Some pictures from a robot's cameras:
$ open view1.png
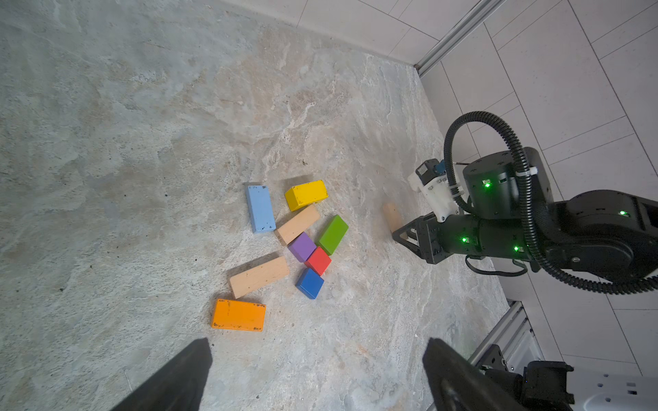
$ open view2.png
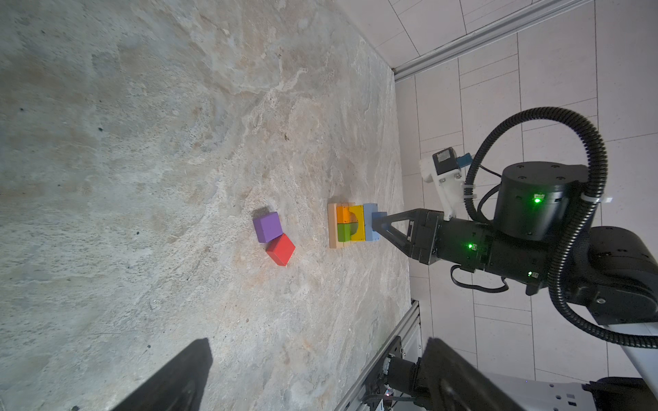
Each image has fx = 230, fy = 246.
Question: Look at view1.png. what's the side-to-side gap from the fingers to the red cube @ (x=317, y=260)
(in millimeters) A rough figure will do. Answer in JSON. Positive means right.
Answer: {"right_mm": 4}

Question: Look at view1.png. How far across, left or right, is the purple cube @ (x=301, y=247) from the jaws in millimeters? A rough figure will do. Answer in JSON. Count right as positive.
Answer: {"right_mm": -19}

